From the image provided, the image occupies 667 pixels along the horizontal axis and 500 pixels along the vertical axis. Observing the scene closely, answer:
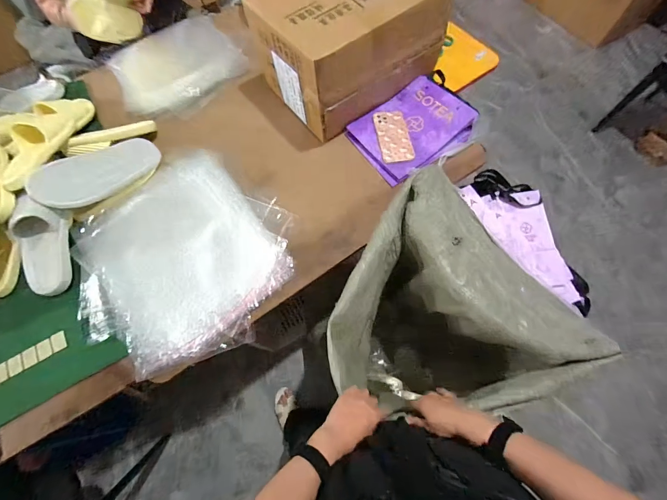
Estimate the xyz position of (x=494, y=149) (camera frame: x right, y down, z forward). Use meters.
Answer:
(0.719, -0.452, 1.398)

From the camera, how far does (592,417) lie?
3.780 ft

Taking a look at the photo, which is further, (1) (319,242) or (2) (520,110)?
(2) (520,110)

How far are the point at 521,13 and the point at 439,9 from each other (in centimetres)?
173.0

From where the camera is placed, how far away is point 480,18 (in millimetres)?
2003

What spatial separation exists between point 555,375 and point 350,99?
0.717 metres

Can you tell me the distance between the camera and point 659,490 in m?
1.043

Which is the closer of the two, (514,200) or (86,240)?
(86,240)

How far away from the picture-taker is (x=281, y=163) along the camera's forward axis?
808 mm

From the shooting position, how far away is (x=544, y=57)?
5.640 feet

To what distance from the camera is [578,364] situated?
23.20 inches

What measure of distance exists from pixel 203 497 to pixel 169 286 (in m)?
0.849

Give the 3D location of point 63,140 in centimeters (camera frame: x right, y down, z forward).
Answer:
(-61.3, -24.7, 70.8)

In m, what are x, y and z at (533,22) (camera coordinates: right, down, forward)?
(1.144, -1.298, 1.782)

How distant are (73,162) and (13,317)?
37.6cm

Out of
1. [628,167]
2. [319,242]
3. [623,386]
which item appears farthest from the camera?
[628,167]

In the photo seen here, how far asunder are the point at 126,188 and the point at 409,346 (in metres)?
0.934

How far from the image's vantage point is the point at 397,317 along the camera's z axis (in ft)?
3.539

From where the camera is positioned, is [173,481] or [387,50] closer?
[387,50]

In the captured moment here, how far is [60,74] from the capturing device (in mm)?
1152

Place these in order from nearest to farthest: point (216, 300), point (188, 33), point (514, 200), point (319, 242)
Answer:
point (216, 300) → point (319, 242) → point (514, 200) → point (188, 33)

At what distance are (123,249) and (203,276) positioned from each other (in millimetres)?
192

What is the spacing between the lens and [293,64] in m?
0.680
